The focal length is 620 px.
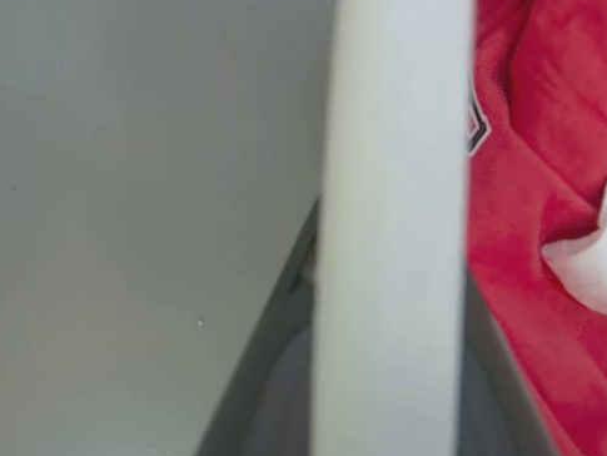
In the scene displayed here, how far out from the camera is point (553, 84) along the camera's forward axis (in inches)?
4.97

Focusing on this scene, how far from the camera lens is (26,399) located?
0.677 feet

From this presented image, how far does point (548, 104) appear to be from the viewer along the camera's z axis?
0.418 feet

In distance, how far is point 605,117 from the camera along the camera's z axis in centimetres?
12.5

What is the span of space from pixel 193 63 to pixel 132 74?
1.9 cm

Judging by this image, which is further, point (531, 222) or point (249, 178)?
point (249, 178)

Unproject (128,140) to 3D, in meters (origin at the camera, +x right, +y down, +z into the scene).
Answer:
(-0.055, -0.028, 0.196)

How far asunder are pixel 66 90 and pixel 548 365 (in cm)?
15.6

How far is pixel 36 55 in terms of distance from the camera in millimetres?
188

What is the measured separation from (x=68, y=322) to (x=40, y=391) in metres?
0.024

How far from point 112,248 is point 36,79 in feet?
0.186

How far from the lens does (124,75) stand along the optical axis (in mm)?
193

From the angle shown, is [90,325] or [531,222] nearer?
[531,222]

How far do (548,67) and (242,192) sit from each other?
0.357 ft

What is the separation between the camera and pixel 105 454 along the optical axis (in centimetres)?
21.4

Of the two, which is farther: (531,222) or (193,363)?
(193,363)

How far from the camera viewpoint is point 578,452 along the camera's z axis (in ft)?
0.424

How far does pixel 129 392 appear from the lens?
0.211 meters

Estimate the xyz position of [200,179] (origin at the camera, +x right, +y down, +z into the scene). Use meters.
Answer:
(-0.033, -0.016, 0.202)

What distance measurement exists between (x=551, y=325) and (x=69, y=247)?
144mm

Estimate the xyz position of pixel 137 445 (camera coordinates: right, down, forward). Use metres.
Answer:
(-0.054, 0.071, 0.214)
